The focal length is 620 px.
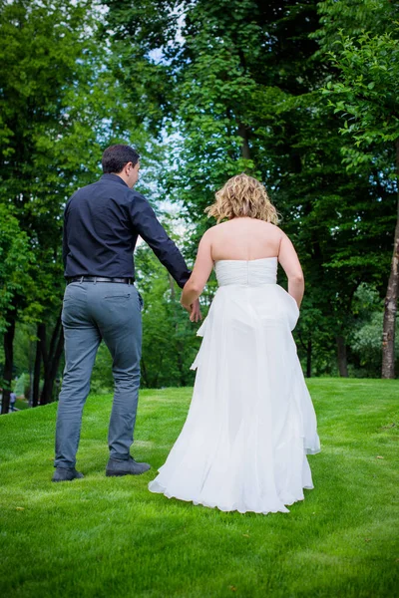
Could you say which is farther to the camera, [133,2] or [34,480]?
[133,2]

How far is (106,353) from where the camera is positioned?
30.5 meters

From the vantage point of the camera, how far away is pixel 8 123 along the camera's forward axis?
20.8m

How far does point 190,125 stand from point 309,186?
4465 millimetres

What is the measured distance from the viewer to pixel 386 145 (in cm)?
1591

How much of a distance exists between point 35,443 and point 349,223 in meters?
12.8

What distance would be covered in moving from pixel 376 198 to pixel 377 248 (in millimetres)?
1599

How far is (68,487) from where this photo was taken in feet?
13.7

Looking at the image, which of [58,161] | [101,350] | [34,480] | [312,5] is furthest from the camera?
[101,350]

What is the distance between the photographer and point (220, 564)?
2816 mm

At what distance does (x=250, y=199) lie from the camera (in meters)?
4.27

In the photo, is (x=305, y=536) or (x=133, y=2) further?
(x=133, y=2)

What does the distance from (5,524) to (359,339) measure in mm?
20339

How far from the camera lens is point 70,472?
14.6 ft

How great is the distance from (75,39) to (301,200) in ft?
30.9

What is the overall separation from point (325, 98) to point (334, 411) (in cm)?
1054

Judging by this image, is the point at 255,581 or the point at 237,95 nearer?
the point at 255,581

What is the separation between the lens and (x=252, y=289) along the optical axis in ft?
13.8

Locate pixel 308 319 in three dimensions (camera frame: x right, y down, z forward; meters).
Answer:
(3.10, 0.58, 17.64)

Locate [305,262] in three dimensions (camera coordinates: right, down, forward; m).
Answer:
(3.44, -1.18, 20.09)

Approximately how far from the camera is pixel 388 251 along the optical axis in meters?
17.4

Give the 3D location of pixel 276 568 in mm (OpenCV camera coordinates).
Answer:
(346, 1206, 2775)

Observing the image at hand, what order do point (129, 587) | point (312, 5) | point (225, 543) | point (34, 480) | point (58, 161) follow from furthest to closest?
1. point (58, 161)
2. point (312, 5)
3. point (34, 480)
4. point (225, 543)
5. point (129, 587)
